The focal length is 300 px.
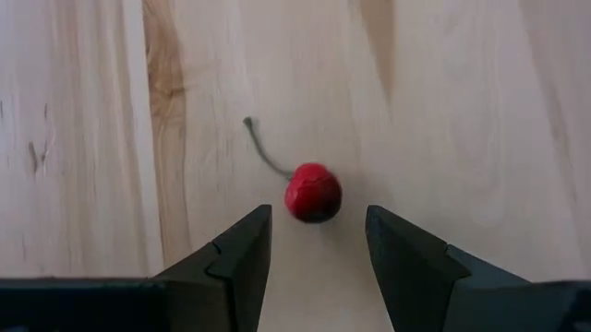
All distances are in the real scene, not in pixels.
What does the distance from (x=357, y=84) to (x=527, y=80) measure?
0.080 m

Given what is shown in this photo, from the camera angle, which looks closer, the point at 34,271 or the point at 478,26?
the point at 34,271

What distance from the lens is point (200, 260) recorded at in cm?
6.3

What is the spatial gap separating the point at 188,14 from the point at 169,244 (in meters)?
0.103

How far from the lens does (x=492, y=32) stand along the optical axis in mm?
140

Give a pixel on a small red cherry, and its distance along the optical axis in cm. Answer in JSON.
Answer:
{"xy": [313, 193], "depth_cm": 11.0}

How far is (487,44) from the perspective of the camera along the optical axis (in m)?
0.139

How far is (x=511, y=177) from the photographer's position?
0.132 meters

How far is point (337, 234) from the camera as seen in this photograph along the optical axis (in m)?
0.126

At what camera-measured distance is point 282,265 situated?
0.124 meters

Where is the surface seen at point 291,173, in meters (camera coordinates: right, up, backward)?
(-0.003, -0.002, -0.129)

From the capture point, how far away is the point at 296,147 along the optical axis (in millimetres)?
130

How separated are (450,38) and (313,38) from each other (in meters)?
0.064

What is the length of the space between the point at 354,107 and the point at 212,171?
6.8 cm

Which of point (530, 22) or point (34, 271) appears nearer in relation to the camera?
point (34, 271)

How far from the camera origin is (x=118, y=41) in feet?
0.437

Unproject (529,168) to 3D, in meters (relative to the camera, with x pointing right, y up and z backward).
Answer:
(0.104, 0.000, -0.132)
